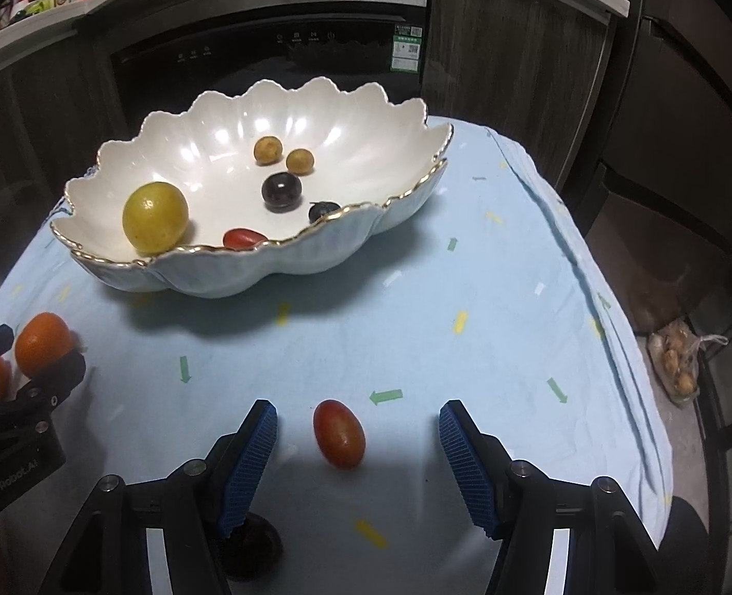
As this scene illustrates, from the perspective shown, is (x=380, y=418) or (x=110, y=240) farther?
(x=110, y=240)

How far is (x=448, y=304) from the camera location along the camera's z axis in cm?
17.2

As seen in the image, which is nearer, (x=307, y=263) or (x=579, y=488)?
(x=579, y=488)

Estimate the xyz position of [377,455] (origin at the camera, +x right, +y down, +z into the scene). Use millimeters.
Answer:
(5, 65, 119)

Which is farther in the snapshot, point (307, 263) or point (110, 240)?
point (110, 240)

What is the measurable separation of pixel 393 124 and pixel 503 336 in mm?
189

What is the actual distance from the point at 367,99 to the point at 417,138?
88mm

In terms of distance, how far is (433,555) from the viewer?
0.300ft

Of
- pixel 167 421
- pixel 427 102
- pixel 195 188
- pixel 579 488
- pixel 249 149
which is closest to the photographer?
pixel 579 488

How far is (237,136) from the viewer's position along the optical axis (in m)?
0.271

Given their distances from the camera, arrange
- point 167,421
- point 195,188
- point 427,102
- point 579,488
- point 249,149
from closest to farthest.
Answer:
point 579,488
point 167,421
point 195,188
point 249,149
point 427,102

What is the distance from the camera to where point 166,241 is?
169mm

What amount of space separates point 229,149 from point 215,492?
0.298 m

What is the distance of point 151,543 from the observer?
0.264ft

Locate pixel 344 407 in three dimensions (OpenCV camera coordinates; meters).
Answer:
(-0.009, 0.044, 0.123)

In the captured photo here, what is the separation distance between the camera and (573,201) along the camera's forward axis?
52.7 cm

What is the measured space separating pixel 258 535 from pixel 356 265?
0.150 metres

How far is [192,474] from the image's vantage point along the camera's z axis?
0.216 ft

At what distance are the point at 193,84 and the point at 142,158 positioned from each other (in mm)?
345

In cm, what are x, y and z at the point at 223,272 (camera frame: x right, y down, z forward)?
(-5.5, -1.0, 11.5)

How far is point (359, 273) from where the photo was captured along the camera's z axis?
7.28 inches

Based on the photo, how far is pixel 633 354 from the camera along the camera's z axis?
15.0cm

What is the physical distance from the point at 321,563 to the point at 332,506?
0.025 metres
